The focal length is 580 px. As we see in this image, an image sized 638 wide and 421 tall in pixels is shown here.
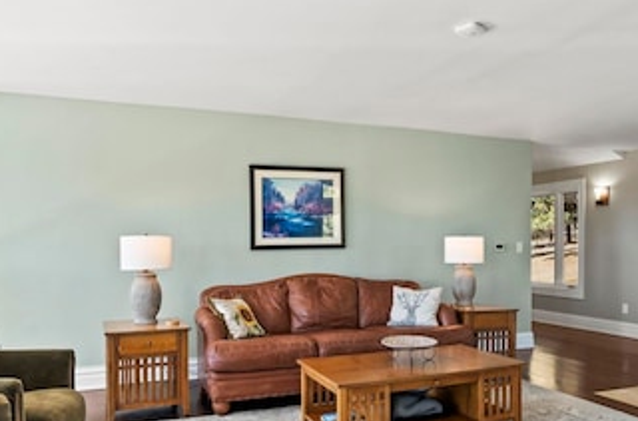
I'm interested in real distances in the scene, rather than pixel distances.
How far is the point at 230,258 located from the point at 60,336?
1474mm

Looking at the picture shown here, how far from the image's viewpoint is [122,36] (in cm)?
345

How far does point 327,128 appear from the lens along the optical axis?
18.5ft

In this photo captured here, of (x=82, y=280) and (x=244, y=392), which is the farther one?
(x=82, y=280)

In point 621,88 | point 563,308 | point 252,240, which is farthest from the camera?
point 563,308

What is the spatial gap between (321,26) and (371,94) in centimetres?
150

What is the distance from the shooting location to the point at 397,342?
11.9 feet

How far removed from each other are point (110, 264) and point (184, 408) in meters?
1.54

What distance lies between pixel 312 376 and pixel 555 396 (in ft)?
6.59

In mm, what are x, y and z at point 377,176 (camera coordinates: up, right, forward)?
(327, 604, 5807)

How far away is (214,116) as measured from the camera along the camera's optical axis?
5.29 metres

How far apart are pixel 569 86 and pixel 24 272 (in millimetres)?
4399

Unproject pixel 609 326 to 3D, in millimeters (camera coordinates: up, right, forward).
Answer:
(-1498, 3762, 7136)

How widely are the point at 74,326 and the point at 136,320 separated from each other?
2.52ft

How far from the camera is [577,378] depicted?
15.4ft

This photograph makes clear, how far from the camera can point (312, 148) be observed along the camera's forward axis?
18.3 feet

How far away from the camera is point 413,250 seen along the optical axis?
589cm

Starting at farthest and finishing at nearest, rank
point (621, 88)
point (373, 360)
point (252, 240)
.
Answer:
1. point (252, 240)
2. point (621, 88)
3. point (373, 360)

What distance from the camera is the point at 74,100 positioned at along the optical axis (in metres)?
4.94

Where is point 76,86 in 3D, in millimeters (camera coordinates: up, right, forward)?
(901, -1773, 4577)

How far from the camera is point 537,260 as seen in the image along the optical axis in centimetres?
847

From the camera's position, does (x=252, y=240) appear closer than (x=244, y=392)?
No

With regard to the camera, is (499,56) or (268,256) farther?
(268,256)
